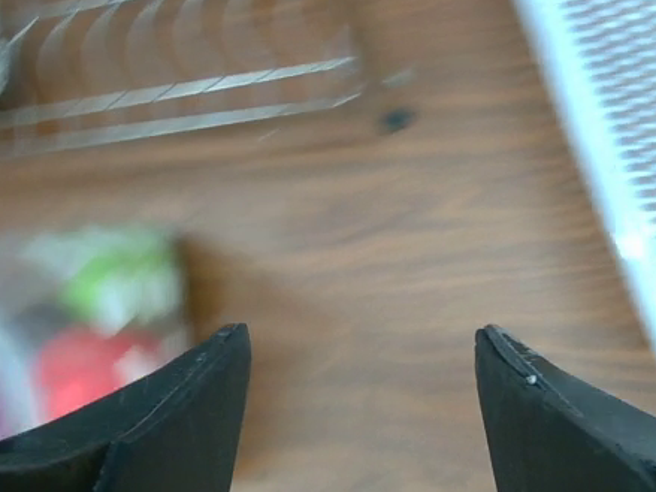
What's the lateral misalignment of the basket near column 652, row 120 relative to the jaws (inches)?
Right: 7.6 in
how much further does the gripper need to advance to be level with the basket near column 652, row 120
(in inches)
9.6 in
